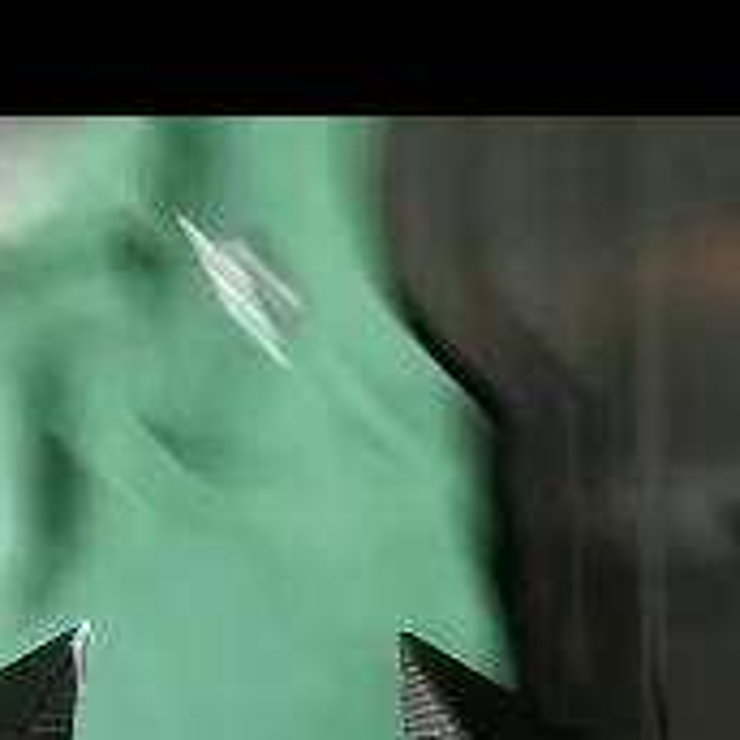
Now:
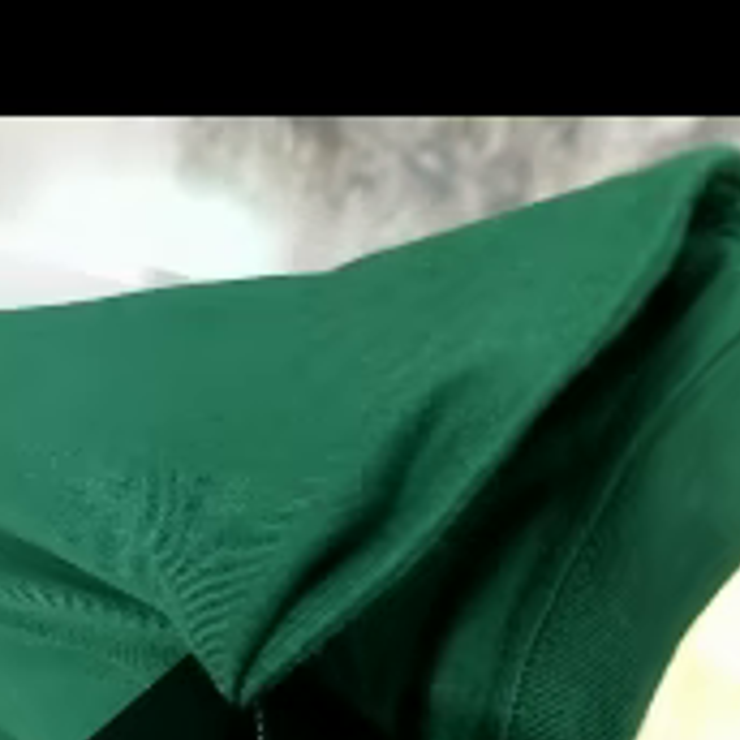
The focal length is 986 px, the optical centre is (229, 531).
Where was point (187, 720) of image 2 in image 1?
on the gripper
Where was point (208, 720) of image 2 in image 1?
on the gripper
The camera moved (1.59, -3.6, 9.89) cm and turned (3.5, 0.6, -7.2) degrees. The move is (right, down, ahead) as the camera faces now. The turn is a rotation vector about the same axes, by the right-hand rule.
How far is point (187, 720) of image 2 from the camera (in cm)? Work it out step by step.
In image 1: it moves with the camera, so can't triangulate
Estimated depth ≈ 12.8 cm
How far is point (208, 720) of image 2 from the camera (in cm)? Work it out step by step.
In image 1: it moves with the camera, so can't triangulate
Estimated depth ≈ 12.9 cm
